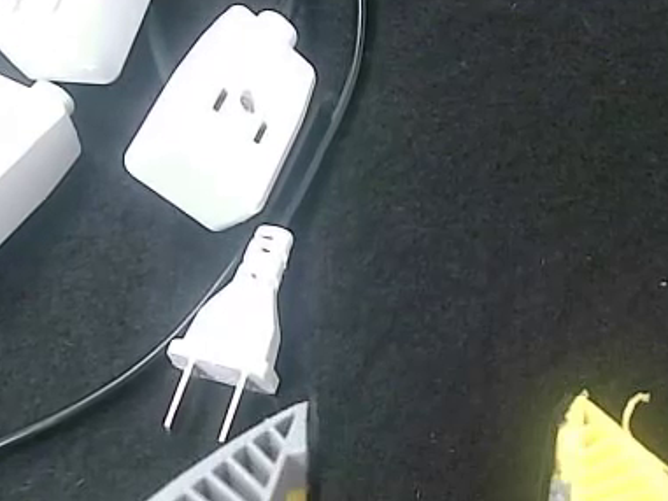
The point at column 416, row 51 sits 23.1 cm from the camera.
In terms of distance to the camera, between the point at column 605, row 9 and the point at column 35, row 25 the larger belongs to the point at column 605, row 9.
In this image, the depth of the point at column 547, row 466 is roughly 17.0 cm.
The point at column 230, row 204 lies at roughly 19.1 cm from the camera.
